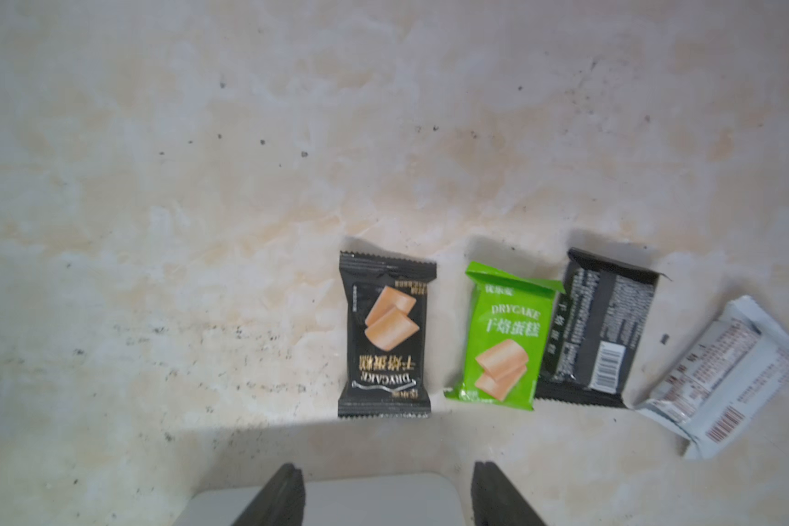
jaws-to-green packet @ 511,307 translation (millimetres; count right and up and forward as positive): (+64, +4, +84)
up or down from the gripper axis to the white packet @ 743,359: down
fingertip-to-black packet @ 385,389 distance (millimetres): 81
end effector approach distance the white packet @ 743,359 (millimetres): 76
